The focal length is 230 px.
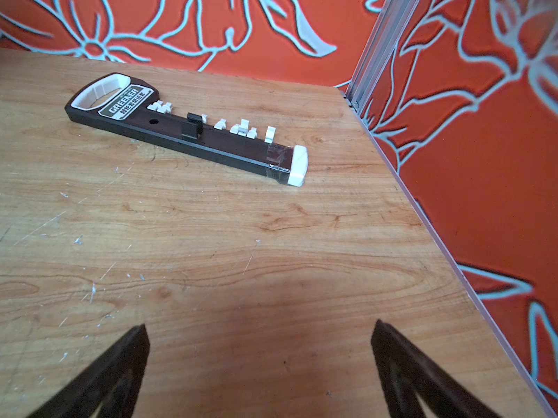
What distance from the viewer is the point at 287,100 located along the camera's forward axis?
1.235 ft

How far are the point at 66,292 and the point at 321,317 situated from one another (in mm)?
179

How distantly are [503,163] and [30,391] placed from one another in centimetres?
41.6

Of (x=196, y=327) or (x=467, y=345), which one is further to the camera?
(x=467, y=345)

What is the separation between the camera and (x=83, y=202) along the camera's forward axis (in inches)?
7.36

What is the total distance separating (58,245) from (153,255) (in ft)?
0.226

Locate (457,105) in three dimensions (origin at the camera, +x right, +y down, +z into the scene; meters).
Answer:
(0.218, -0.120, 0.305)

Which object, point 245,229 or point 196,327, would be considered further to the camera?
point 245,229

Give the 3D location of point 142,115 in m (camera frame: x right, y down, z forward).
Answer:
(-0.154, -0.098, 0.249)

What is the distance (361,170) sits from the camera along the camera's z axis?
0.307 meters

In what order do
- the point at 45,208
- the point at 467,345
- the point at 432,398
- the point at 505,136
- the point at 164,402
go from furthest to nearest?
the point at 505,136, the point at 467,345, the point at 45,208, the point at 164,402, the point at 432,398

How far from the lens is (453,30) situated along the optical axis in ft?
1.011

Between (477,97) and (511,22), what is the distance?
67 mm

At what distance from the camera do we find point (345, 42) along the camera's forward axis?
16.35 inches

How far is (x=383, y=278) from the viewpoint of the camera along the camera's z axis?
21.8cm

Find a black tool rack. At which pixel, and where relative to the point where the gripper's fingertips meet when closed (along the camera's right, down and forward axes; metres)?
(186, 130), offset (-0.093, -0.127, 0.146)

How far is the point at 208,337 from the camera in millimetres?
154

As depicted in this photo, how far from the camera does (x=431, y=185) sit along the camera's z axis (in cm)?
33.7
